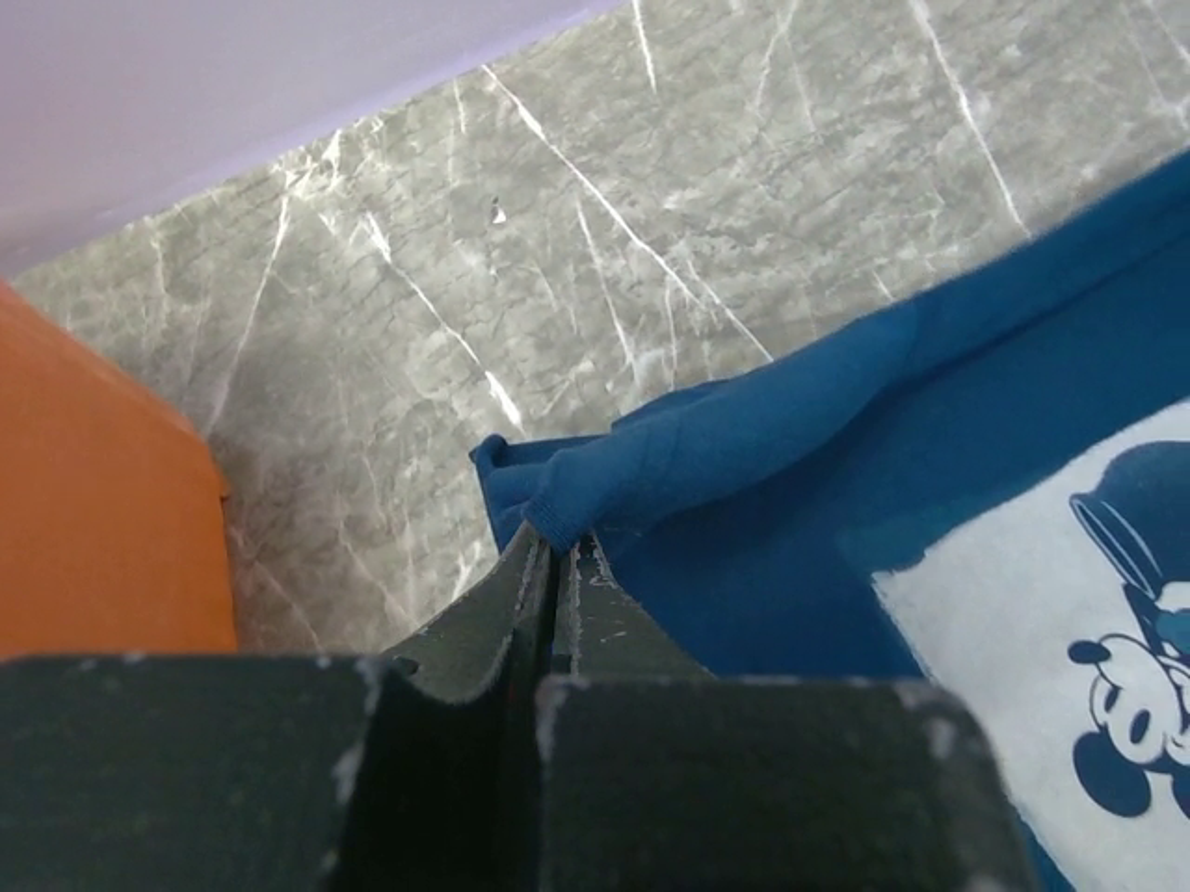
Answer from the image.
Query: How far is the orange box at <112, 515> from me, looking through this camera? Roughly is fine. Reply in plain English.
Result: 23 centimetres from the camera.
